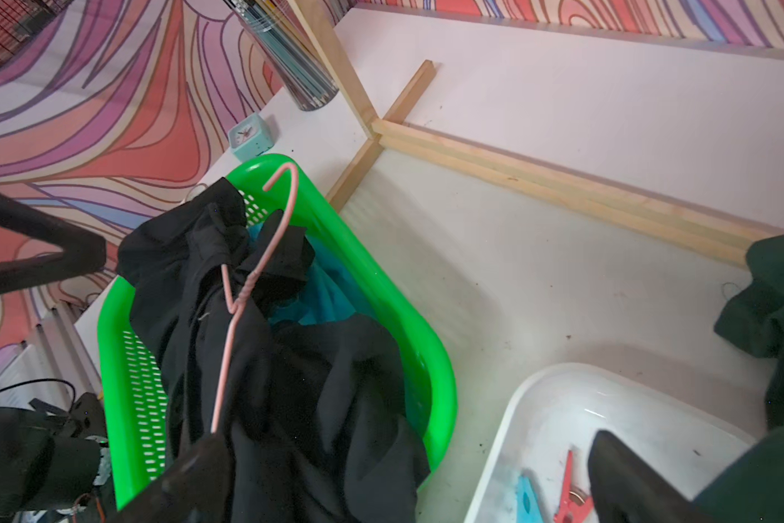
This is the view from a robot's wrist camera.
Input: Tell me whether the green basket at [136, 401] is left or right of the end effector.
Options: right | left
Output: left
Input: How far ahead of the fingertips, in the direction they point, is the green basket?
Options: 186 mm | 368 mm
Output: 186 mm
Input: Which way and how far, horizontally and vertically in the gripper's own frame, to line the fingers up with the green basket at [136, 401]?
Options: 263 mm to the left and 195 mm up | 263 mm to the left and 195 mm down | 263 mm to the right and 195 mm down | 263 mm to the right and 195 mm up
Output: 263 mm to the left and 195 mm down
